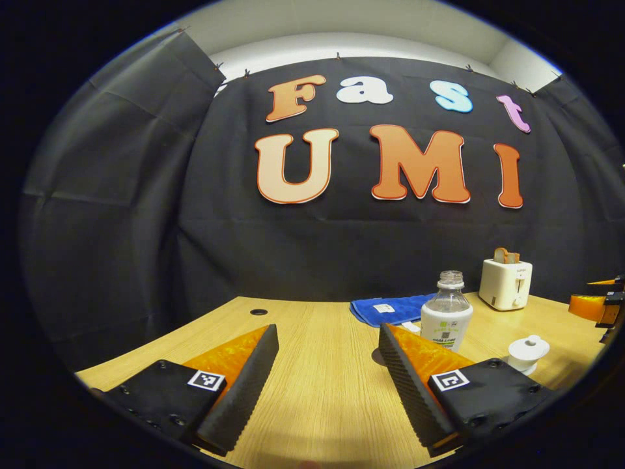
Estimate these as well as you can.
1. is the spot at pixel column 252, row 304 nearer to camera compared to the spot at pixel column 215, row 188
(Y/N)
Y
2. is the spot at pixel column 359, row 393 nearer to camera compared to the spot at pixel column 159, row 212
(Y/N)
Y
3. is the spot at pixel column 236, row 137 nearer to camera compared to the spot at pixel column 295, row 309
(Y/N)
N
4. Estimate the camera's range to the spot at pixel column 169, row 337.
The range from the camera to the spot at pixel column 169, row 337 is 33.8 cm.
